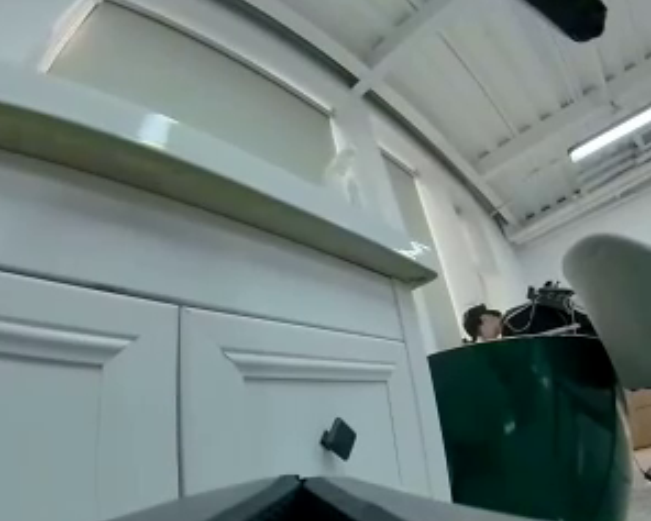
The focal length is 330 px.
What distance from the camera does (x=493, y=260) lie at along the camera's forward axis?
3418 mm

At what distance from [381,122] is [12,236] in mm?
2722

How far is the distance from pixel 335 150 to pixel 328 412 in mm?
2101

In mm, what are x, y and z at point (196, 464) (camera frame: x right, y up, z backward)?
(-85, -134, -182)

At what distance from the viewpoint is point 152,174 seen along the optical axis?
0.820 ft

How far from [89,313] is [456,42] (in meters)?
2.968

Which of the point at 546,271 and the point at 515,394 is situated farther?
the point at 546,271

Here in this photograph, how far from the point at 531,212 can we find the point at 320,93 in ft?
11.531

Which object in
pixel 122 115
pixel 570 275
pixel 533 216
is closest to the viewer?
pixel 122 115

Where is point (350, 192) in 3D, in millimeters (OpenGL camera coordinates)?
(45, 121, -594)

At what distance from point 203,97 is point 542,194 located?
422.5 cm

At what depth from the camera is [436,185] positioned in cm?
324.9

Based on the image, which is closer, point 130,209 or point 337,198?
point 130,209

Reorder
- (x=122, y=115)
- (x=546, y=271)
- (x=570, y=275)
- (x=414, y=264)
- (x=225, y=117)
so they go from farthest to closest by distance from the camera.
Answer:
(x=546, y=271) > (x=225, y=117) > (x=570, y=275) > (x=414, y=264) > (x=122, y=115)

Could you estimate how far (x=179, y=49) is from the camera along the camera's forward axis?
156.9 cm

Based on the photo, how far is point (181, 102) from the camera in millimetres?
1389

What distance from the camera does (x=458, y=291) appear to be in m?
2.748

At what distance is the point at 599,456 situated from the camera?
22.06 inches

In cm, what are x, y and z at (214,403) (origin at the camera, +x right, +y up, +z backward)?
(-7.9, -10.1, -21.3)

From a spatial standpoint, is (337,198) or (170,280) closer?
(170,280)

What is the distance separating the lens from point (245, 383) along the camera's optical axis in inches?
9.44

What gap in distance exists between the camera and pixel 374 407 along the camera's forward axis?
334 millimetres

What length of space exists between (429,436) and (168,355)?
0.333m
